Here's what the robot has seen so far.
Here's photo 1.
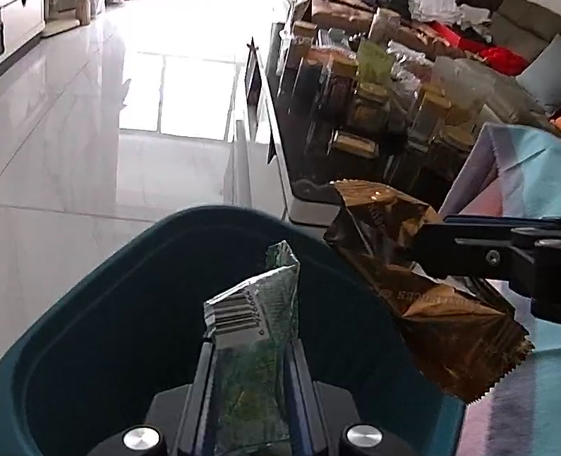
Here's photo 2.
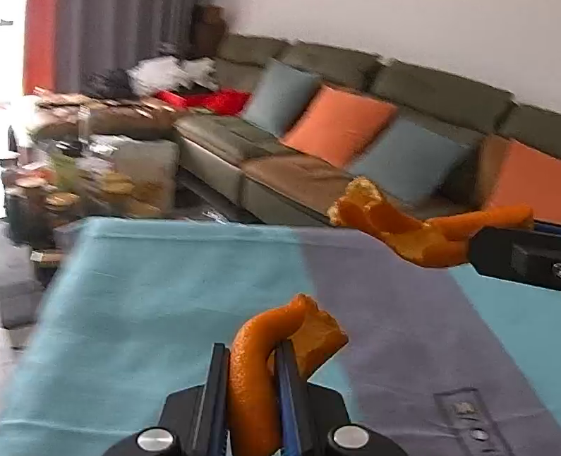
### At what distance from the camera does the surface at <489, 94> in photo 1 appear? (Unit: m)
1.79 m

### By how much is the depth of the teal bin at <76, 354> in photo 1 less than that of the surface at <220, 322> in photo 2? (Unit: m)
0.14 m

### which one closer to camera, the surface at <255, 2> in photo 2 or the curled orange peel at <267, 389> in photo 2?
The curled orange peel at <267, 389> in photo 2

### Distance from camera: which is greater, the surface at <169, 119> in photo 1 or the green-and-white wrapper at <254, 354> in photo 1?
The surface at <169, 119> in photo 1

